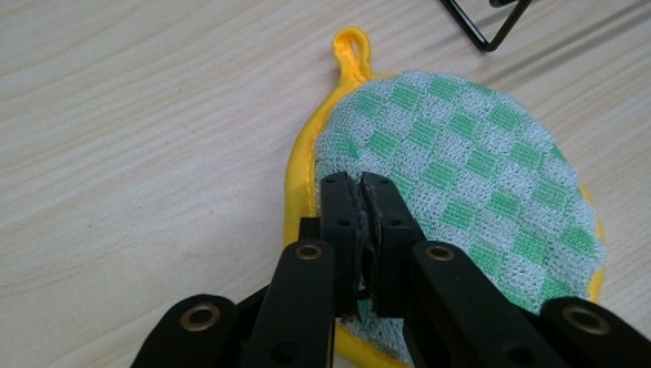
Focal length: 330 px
Is pixel [489, 290] more remote from the camera than the rack at [484, 29]?
No
Measure pixel [489, 290] to pixel [614, 308], straight line. (Unit: cm) Tell me briefly.
Around 11.6 centimetres.
Depth estimate for pixel [57, 66], please. (Unit: cm) Tell me briefly.
Its depth is about 16.5 centimetres.
Estimate how far from the lens pixel [215, 108] is. (Unit: cm) Tell me briefly.
Depth: 15.8 centimetres.
Distance of pixel [85, 321] from the lens (cm)? Tell me briefly.
13.1 centimetres.
Need depth of pixel [525, 74] from the camera. (Unit: cm) Tell me briefly.
Somewhere near 16.4 centimetres.
Depth of pixel [352, 100] from the viewer (cm)? Tell me briefly.
13.8 centimetres, roughly.
